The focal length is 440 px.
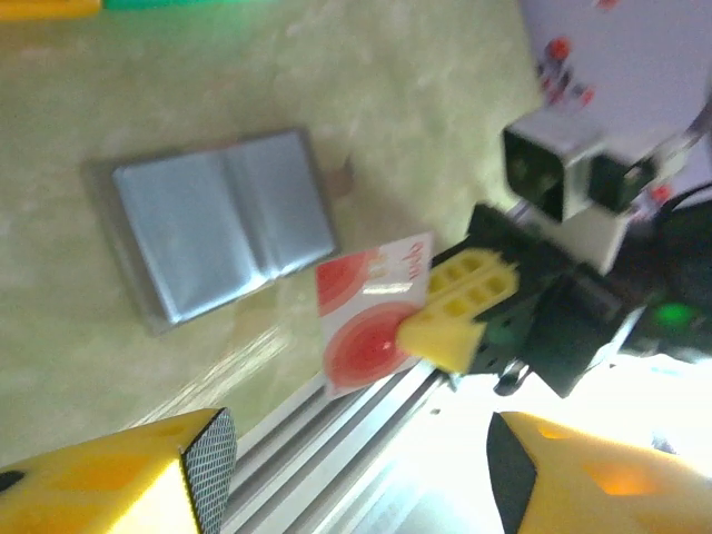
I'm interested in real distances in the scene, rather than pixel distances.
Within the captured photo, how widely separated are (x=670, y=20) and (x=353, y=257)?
587 mm

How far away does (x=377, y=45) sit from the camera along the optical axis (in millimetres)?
398

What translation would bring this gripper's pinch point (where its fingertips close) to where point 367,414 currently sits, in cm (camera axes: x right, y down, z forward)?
(0.9, 9.7, 27.9)

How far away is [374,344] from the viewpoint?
206mm

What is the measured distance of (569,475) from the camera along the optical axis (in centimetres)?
6.3

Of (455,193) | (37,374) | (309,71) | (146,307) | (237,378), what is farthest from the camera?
(455,193)

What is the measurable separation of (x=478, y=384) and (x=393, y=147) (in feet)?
0.891

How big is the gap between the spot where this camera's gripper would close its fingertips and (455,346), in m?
0.119

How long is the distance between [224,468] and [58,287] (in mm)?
197

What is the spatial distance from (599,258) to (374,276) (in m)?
0.121

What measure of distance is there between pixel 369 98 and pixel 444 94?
0.375 feet

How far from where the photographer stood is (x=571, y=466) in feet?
0.217

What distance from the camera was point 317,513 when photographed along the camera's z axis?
0.335m

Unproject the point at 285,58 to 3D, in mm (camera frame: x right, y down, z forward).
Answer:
(-54, -159, 332)

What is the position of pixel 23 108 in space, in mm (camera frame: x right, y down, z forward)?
(-173, -82, 225)

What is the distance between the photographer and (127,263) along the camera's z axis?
249 mm

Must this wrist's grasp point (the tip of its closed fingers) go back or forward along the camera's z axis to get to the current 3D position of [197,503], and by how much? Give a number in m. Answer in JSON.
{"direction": "back", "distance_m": 0.021}

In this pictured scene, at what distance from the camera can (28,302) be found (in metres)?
0.222

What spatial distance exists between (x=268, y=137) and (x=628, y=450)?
290 mm

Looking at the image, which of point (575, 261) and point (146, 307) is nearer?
point (575, 261)

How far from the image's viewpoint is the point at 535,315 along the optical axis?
0.740 ft

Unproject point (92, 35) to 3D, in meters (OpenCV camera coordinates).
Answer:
(-0.150, -0.132, 0.247)

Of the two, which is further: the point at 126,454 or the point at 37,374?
the point at 37,374

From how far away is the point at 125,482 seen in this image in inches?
2.40

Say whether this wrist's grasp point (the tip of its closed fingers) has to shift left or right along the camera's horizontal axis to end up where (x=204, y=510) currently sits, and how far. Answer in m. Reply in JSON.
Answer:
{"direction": "left", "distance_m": 0.028}

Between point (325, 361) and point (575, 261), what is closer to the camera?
point (325, 361)

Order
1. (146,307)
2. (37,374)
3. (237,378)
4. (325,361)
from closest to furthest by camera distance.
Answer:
(325,361) < (37,374) < (146,307) < (237,378)
